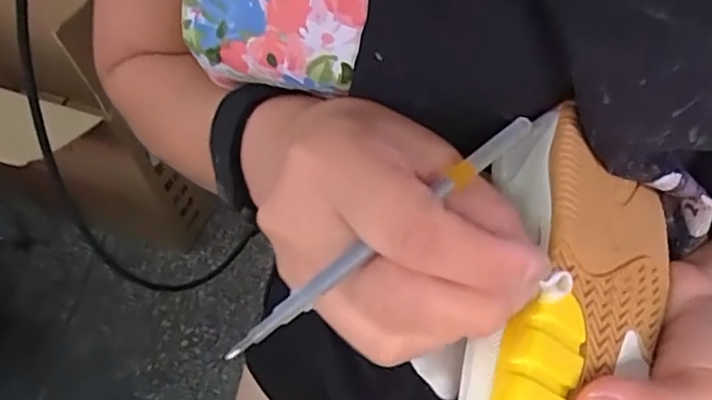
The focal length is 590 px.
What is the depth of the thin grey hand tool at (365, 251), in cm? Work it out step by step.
Opposite edges: (226, 360), (531, 122)
Real span parallel to the image plane ~ 11.0 cm
Span in the image = sqrt((531 - 226)**2 + (360 - 122)**2) = 387 px
Depth = focal length * real span / span in the image = 590 * 11.0 / 387 = 16.8 cm
